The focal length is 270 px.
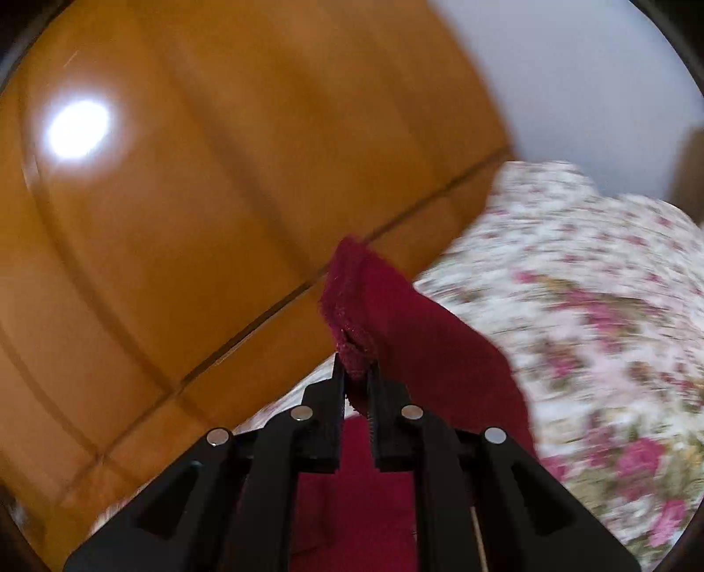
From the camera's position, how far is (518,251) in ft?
1.549

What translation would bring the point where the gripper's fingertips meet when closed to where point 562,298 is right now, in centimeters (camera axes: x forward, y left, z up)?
(19.6, -32.5, 3.0)

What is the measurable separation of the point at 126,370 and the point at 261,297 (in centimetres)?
34.4

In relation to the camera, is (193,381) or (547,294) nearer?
(547,294)

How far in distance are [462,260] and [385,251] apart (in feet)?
0.545

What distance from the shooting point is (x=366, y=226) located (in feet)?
1.747

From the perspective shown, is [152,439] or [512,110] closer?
[152,439]

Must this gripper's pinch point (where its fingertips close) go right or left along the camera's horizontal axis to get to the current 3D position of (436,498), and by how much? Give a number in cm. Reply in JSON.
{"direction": "right", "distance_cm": 1.8}

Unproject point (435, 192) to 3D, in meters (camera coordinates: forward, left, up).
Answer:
(0.578, -0.195, 0.238)

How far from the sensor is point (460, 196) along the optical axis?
0.610m

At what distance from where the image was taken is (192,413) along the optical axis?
47.2 cm

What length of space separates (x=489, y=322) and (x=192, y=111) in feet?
2.061

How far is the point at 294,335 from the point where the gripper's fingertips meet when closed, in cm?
41.5

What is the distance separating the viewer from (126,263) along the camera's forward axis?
0.362m

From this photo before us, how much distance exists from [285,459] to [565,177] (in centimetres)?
74.2

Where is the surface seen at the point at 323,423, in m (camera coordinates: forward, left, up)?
(0.077, 0.009, -0.040)

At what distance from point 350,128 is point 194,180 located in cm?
31.2

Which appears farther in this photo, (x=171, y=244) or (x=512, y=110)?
(x=512, y=110)

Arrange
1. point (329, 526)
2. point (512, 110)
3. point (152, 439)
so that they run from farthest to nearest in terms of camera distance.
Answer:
point (512, 110), point (152, 439), point (329, 526)

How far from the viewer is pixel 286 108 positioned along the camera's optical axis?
1.337 ft

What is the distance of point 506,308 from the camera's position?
38.5 centimetres

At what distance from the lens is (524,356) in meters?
0.302

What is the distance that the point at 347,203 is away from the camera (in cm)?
50.6

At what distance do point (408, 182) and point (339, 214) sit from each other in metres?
0.177

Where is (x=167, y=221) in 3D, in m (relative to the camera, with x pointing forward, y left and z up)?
(0.381, 0.322, 0.128)

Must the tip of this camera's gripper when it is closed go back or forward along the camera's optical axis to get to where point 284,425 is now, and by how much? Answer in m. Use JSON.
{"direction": "back", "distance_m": 0.058}

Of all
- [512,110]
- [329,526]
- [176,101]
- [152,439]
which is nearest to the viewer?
[329,526]
